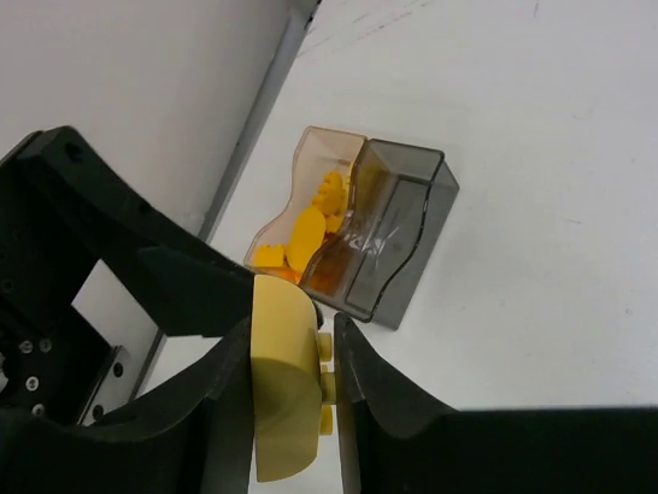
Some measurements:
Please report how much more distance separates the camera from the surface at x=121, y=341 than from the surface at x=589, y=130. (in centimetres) 23.8 cm
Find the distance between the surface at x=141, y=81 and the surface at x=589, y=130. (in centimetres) 49.4 cm
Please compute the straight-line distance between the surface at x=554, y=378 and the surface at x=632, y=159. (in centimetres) 18.7 cm
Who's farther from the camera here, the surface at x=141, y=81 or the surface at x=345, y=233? the surface at x=141, y=81
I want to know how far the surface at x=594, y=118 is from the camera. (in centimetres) 41.6 cm
